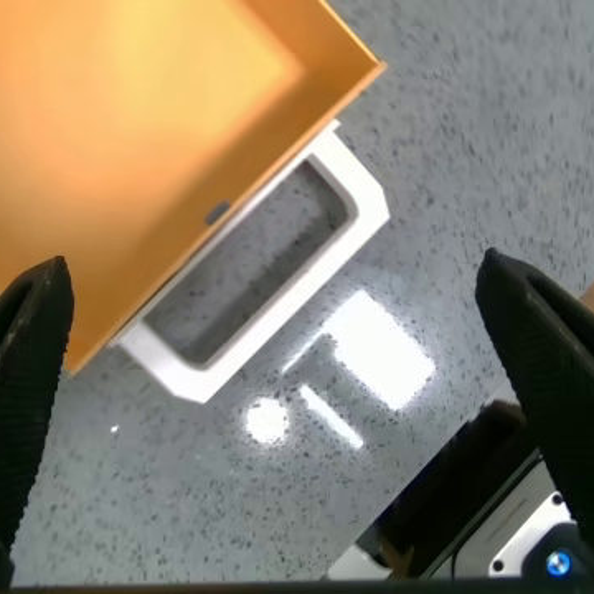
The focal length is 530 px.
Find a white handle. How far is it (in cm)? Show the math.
Position in the image: (193, 380)
Endpoints: (154, 375), (362, 166)
Span in pixels = sqrt((362 - 154)^2 + (375 - 166)^2) = 295 px
Real span ≈ 14.9 cm
Depth = focal length * real span / span in pixels = 530 * 14.9 / 295 = 26.8 cm
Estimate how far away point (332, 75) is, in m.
0.269
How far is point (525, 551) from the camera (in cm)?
35.8
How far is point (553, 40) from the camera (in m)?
0.306
